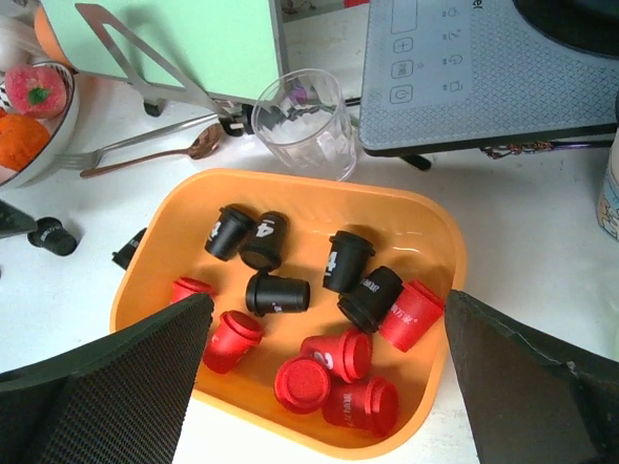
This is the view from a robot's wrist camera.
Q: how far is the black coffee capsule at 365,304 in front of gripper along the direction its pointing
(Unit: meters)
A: 0.073 meters along the approach axis.
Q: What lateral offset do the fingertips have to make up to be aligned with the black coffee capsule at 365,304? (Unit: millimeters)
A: My estimate is 31 millimeters to the right.
